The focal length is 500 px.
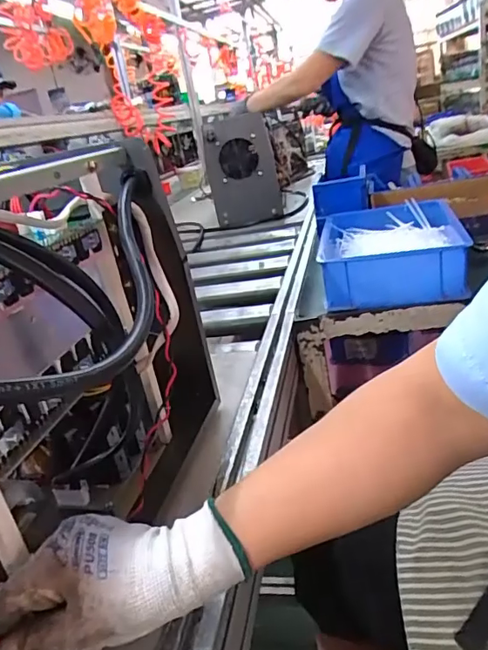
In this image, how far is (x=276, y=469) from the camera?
333 mm

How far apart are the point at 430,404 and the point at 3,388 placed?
0.812 ft

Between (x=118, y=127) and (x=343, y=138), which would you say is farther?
(x=118, y=127)

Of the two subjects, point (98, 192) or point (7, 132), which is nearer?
point (98, 192)

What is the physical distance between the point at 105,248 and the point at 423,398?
0.289 m

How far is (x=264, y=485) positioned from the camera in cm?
32.5

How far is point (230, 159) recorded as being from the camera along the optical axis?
1.504 metres

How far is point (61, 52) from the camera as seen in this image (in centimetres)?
231.9

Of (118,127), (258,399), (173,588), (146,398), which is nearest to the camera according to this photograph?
(173,588)

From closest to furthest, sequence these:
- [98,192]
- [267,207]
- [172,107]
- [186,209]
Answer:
[98,192] → [267,207] → [186,209] → [172,107]

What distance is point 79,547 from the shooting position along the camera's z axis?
0.296 meters

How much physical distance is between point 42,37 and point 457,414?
2.520m

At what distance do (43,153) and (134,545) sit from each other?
2.219 metres

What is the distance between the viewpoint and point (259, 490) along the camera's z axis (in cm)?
32.4

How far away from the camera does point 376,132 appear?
1544 millimetres

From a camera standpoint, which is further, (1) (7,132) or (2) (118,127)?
(2) (118,127)

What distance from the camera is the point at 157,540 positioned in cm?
31.9

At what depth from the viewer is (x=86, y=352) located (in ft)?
1.346

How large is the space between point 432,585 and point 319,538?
0.865 feet

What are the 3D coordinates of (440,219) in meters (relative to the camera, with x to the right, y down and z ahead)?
(0.374, -0.202, 0.961)

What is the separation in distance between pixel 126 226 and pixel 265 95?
1.257m

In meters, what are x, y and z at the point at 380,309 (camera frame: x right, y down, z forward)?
(0.197, -0.022, 0.729)

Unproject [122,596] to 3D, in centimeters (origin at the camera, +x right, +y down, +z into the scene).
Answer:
(-6.9, 15.4, 28.6)
